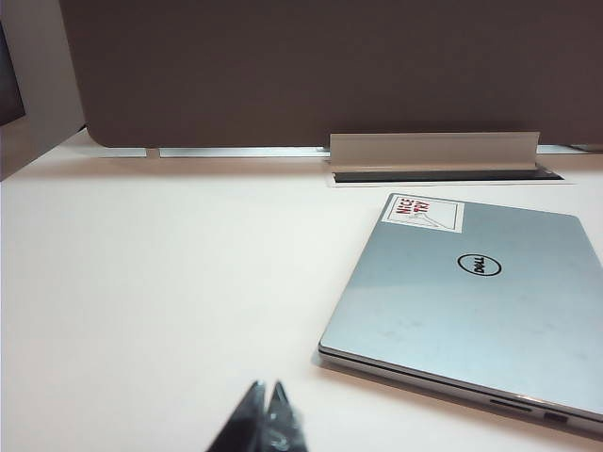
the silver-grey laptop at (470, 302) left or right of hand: right
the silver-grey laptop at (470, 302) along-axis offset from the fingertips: 0.228 m
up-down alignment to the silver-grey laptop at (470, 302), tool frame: down by 0.157 m
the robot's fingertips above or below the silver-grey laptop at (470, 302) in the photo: below
